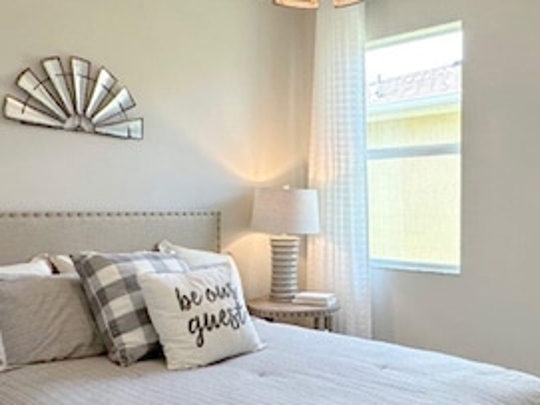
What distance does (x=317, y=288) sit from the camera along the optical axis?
11.4 feet

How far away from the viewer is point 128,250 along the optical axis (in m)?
2.90

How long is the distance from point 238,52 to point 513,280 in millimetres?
2137

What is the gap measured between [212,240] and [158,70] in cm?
99

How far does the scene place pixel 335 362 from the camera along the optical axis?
6.29ft

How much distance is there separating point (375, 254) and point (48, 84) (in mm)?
2025

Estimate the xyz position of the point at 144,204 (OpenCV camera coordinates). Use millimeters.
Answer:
(-647, 17, 3068)

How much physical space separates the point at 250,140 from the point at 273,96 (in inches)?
14.3

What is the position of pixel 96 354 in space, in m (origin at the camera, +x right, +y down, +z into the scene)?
(-0.64, 0.58, 2.18)

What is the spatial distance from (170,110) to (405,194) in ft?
4.79

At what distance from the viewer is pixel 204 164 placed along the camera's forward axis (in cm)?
332

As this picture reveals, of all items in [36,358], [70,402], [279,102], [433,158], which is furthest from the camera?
[279,102]

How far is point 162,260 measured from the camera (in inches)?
93.7

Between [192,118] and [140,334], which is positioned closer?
[140,334]

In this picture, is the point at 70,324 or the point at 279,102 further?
the point at 279,102

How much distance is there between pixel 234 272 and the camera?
97.4 inches

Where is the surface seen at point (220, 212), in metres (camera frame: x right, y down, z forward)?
(-0.28, 0.07, 3.38)

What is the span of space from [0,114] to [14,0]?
505mm

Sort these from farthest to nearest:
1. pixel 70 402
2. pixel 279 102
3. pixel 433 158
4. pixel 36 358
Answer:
pixel 279 102 > pixel 433 158 > pixel 36 358 > pixel 70 402

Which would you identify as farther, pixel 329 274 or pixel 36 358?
pixel 329 274

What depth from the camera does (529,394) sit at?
153cm

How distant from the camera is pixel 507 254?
2691 millimetres

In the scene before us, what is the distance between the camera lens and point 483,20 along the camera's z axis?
9.16 feet
